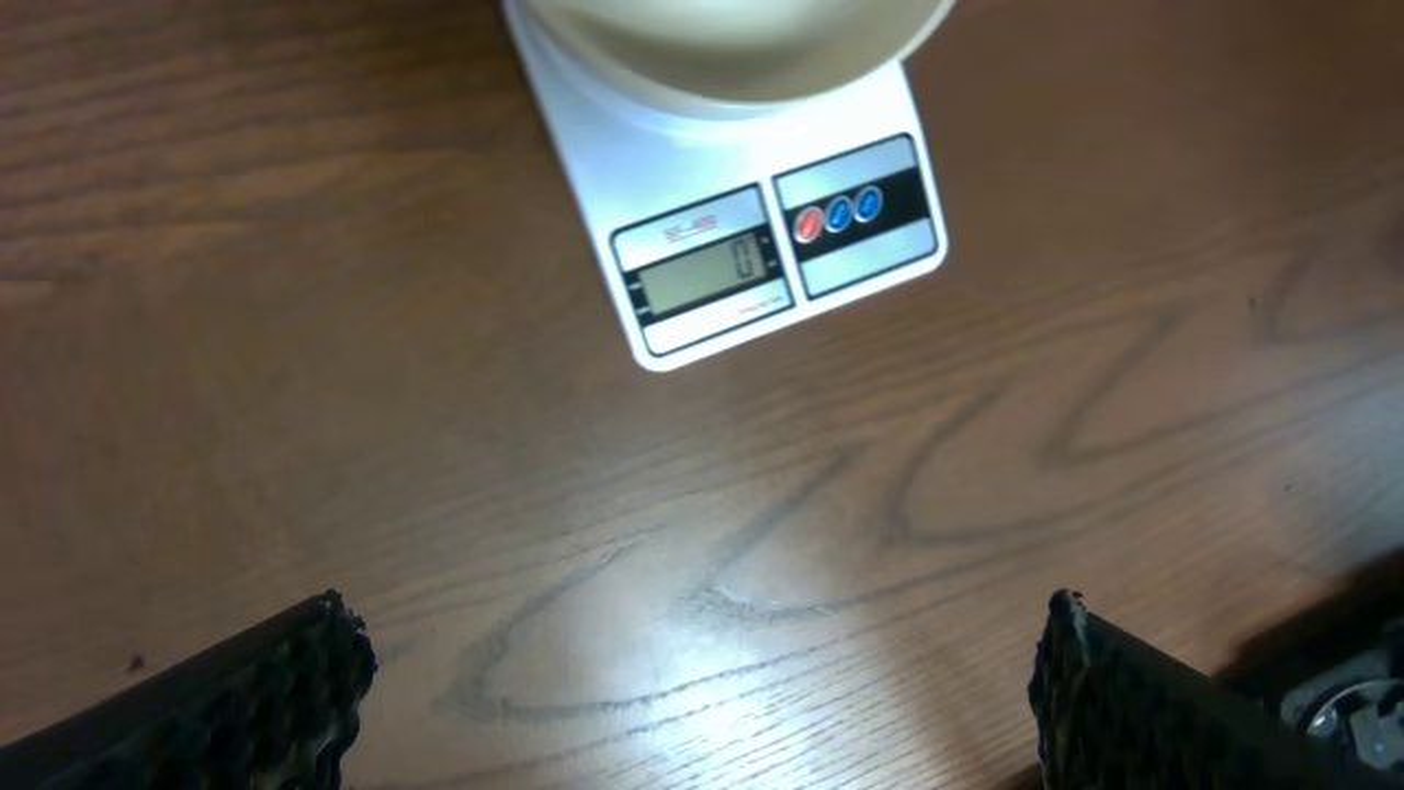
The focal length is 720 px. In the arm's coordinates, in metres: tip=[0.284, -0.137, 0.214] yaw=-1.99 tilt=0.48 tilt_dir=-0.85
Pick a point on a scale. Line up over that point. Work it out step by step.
Scale: pixel (762, 216)
Where the gripper would land: (600, 459)
Error right in the picture ≈ 0.066 m
Error up in the picture ≈ 0.105 m
Picture right, in the arm's axes = (cos(yaw), sin(yaw)) = (cos(-1.99), sin(-1.99)) = (-0.407, -0.913)
Picture up, in the arm's axes = (-sin(yaw), cos(yaw)) = (0.913, -0.407)
Move = error right × picture right + error up × picture up = 0.066 × (-0.407, -0.913) + 0.105 × (0.913, -0.407) = (0.069, -0.103) m
Goal = tip + move = (0.284, -0.137) + (0.069, -0.103) = (0.353, -0.240) m
Length of the move = √(0.069² + (-0.103)²) = 0.124 m
Lined up to begin with (within 0.02 m)? 0.124 ≥ 0.02, so no
